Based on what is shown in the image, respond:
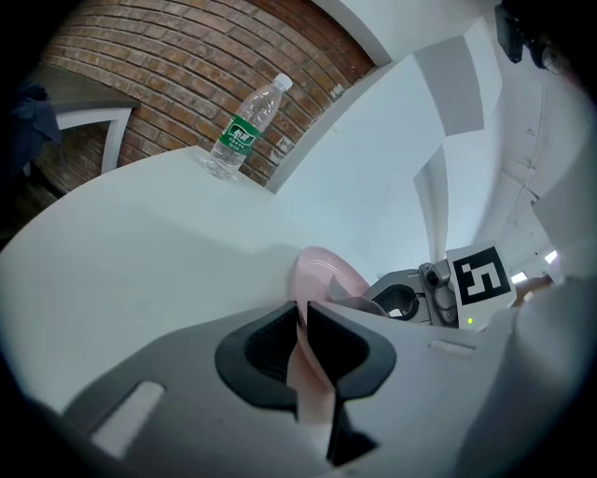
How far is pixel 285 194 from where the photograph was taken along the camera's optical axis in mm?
429

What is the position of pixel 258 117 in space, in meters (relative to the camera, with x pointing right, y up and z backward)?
(-0.073, 0.208, -0.199)

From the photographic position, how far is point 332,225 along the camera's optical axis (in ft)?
1.811

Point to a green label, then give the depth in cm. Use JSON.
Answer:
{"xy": [243, 130], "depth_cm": 20.1}

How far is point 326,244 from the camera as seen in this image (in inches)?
16.64

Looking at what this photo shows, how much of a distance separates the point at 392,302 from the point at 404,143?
1.842 ft

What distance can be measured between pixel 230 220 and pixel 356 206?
477mm

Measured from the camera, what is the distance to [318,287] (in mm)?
196

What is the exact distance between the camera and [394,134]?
0.375 metres

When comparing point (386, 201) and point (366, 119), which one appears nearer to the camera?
point (366, 119)

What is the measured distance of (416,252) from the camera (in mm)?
1367

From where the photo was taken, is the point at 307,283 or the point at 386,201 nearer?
the point at 307,283

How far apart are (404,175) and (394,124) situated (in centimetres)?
21.7

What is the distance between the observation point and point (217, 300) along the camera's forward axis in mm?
101

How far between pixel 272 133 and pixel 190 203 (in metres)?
0.471

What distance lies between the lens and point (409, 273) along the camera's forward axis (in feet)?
0.535

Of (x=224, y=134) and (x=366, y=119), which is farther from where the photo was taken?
(x=366, y=119)

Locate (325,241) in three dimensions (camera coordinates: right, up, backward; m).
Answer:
(0.077, -0.018, -0.437)
